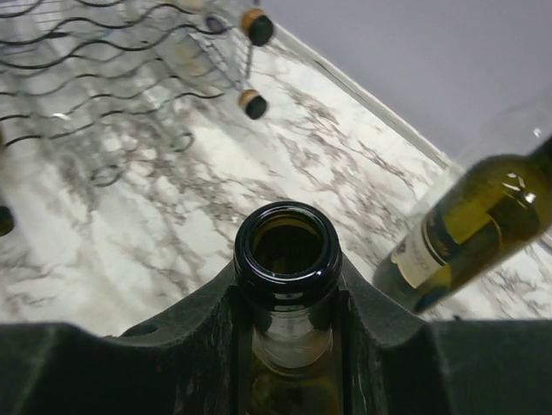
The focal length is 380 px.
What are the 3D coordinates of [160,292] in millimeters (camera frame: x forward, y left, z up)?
(373, 110, -82)

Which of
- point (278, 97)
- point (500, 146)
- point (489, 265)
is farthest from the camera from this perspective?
point (278, 97)

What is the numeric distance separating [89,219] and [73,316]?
100mm

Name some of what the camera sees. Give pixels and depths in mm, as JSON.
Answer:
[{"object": "wine rack", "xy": [70, 77], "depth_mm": 494}]

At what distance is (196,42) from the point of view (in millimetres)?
556

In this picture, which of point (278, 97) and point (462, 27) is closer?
point (462, 27)

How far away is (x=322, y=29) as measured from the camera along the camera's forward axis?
0.626 metres

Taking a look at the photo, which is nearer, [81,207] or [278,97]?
[81,207]

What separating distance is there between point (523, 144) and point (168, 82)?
0.437m

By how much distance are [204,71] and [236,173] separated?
172mm

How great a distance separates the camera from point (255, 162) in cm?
48.7

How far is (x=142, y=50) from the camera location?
0.547 metres

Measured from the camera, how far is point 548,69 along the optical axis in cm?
42.2

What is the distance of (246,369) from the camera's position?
0.125 m

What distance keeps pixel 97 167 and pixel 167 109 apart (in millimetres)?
120

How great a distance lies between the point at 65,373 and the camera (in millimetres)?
40

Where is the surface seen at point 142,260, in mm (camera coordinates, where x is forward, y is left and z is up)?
(388, 132, -52)

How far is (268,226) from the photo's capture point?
10.7 centimetres
